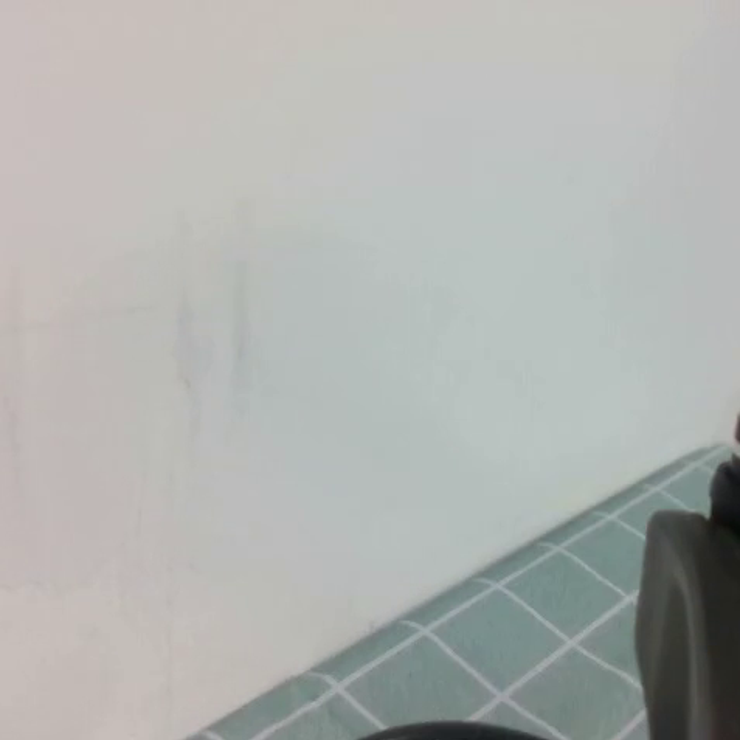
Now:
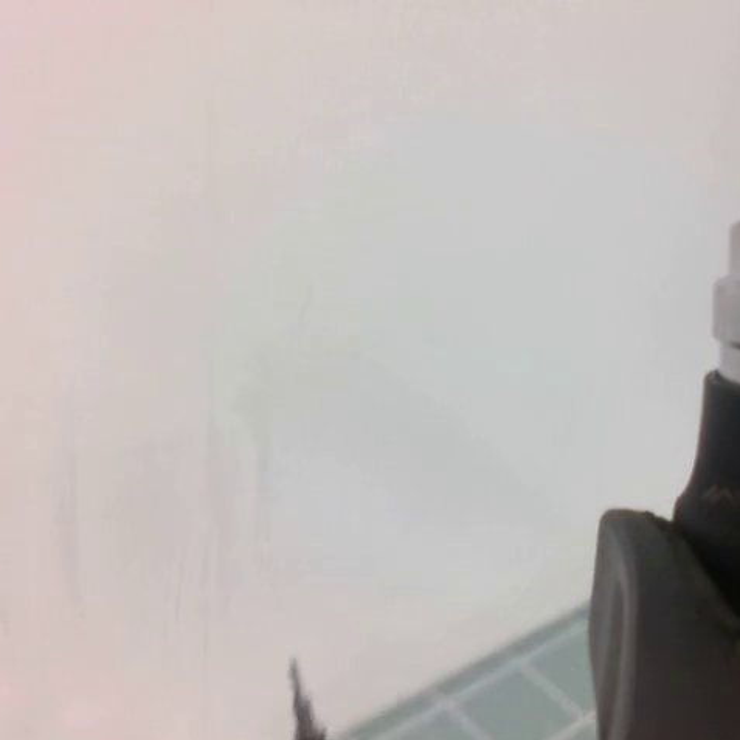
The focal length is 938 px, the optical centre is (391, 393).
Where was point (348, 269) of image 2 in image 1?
[343, 125]
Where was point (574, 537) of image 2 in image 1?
[553, 455]
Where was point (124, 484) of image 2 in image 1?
[88, 368]
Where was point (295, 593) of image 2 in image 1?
[274, 505]
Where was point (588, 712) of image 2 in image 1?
[576, 634]
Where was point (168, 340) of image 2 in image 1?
[140, 192]
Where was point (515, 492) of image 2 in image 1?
[500, 403]
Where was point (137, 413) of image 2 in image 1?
[103, 280]
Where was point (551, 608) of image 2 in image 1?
[527, 531]
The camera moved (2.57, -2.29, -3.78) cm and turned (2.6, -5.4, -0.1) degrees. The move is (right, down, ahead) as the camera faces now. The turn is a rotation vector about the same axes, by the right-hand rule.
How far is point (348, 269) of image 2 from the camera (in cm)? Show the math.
Same point in image 1: (343, 125)
Lens distortion: small
With the camera's turn undone = (343, 125) rotated by (-2.6, 5.4, 0.1) degrees = (432, 171)
Shift in y = 171 − 269 = -98 px
Pixels from centre = 171 − 393 = -222 px
Depth = (focal length × move down − pixels from centre × move ahead) / shift = (938 × (-2.29) − (-222) × (-3.78)) / (-98) = (-2148.02 − 839.16) / (-98) = -2987.18 / (-98) = 30.5 cm
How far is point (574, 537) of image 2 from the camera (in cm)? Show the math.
Same point in image 1: (553, 455)
Lens distortion: small
With the camera's turn undone = (553, 455) rotated by (-2.6, 5.4, 0.1) degrees = (647, 500)
Shift in x = 647 − 574 = 73 px
Pixels from centre = 647 − 391 = 256 px
Depth = (focal length × move right − pixels from centre × move ahead) / shift = (938 × 2.57 − 256 × (-3.78)) / 73 = (2410.66 − (-967.68)) / 73 = 3378.34 / 73 = 46.3 cm
